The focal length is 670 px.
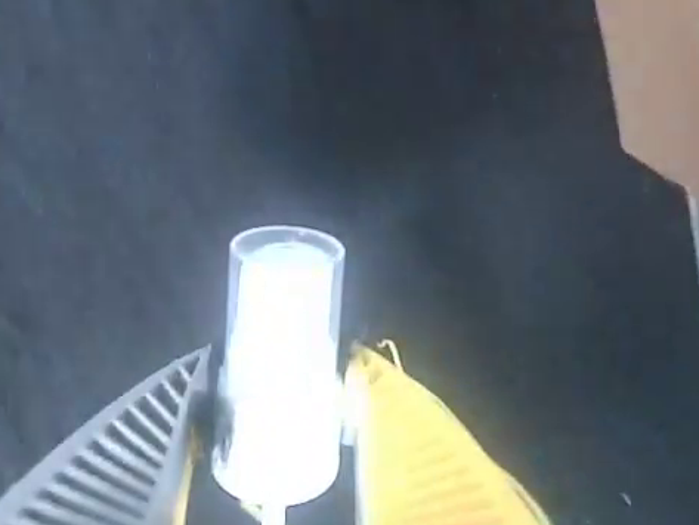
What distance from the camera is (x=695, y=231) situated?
6.68 inches

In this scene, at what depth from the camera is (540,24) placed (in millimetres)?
153

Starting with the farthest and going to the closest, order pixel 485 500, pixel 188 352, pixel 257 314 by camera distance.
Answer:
pixel 188 352 > pixel 257 314 > pixel 485 500

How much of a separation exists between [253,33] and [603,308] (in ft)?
0.368

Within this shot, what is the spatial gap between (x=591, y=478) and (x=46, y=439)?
0.522 feet

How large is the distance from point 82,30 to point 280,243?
7.3 cm

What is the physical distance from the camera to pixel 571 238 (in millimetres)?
173

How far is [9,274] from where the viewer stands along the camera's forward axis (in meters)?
0.170

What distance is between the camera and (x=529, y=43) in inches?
6.07

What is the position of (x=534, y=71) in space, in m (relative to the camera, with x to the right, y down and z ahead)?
(0.042, -0.043, 0.157)

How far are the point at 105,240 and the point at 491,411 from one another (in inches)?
4.52

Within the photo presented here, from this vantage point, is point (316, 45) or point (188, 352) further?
point (188, 352)

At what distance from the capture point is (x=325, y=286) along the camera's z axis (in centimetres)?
12.0

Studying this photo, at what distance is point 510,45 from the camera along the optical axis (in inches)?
6.07

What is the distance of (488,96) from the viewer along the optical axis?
0.519 feet

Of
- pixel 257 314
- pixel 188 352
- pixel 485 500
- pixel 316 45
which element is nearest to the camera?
pixel 485 500

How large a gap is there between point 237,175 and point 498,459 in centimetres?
11.1

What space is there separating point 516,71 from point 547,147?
2.0 cm

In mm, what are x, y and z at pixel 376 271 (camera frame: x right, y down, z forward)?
(7, 2, 174)

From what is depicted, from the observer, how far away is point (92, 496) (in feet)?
0.292

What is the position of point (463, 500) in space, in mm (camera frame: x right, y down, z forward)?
(16, 33, 94)

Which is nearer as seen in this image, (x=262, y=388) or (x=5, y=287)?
(x=262, y=388)

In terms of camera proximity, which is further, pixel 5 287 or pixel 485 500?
pixel 5 287
